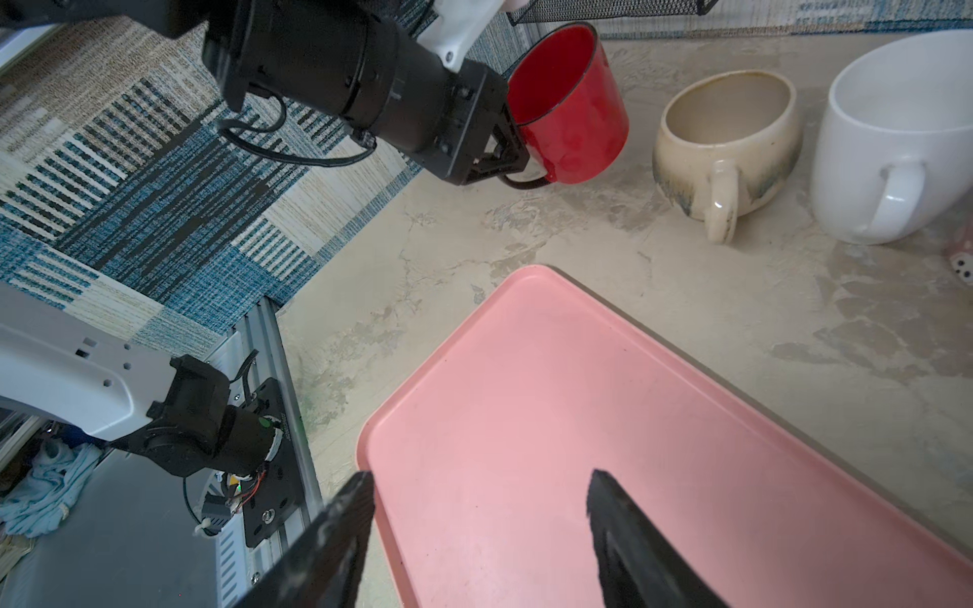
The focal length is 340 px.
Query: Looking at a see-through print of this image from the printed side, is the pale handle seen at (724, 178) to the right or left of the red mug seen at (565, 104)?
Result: Right.
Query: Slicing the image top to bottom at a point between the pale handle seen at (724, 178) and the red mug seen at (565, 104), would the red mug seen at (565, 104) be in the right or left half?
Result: Left.
